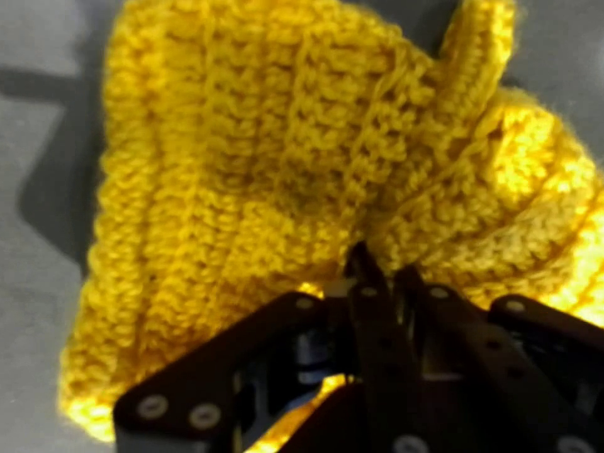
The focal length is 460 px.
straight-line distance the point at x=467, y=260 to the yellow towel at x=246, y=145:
0.080 meters.
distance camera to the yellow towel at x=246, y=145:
0.142 meters.
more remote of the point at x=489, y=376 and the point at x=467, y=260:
The point at x=467, y=260.
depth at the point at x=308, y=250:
0.152 meters.
